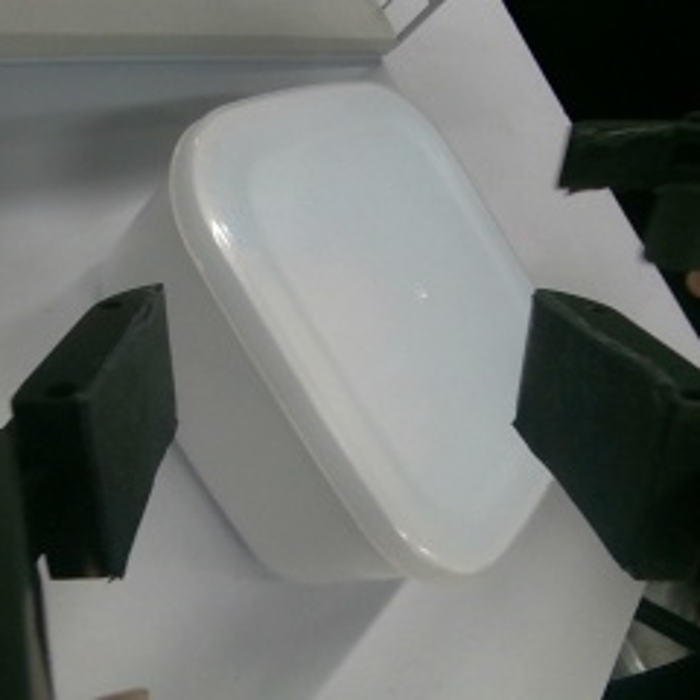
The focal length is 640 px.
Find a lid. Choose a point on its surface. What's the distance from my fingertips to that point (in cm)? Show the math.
Where the fingertips would meet: at (334, 322), depth ≈ 10.8 cm
Lid: at (351, 255), depth ≈ 15.5 cm
Ahead = object depth − fingertip depth = 15.5 − 10.8 = 4.7 cm
Right of the fingertips ≈ 0.6 cm
Down from the fingertips ≈ -1.9 cm
Total distance = √(ahead² + right² + down²) = √(4.7² + 0.6² + (-1.9)²) = 5.1 cm
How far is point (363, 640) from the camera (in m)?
0.197
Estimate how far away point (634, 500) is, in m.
0.080
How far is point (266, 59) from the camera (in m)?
0.268
